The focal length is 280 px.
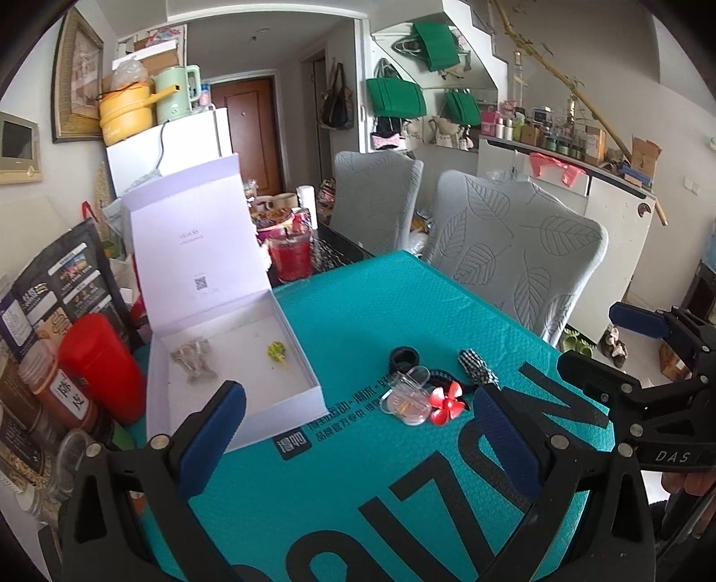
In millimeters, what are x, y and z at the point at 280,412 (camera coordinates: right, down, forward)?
(-82, 118, 273)

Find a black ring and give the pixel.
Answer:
[404, 358]

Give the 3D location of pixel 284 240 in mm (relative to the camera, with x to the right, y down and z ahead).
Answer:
(-134, -117, 491)

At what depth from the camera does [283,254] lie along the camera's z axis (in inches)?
20.25

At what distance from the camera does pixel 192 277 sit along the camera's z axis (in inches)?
15.25

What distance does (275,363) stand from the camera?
1.239ft

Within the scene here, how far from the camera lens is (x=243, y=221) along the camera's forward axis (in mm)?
422

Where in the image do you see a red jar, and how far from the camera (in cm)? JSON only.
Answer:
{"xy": [291, 255], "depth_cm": 51.5}

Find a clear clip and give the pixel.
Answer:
[405, 396]

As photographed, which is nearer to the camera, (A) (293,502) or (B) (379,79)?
(A) (293,502)

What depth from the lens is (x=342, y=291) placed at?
0.505m

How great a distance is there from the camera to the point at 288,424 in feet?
0.954

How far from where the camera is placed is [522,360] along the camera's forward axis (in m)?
0.352

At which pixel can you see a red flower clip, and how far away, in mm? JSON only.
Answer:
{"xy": [446, 403], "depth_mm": 290}

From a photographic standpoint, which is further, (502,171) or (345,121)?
(345,121)

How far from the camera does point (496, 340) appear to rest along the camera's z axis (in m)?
0.388

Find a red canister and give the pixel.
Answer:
(105, 367)

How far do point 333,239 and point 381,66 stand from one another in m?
1.764

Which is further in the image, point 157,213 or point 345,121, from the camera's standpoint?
point 345,121

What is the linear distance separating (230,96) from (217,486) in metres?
4.132

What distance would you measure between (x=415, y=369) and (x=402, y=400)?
4.5cm

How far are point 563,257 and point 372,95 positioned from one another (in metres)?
1.748

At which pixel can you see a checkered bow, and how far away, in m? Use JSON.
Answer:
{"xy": [478, 374], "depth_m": 0.323}
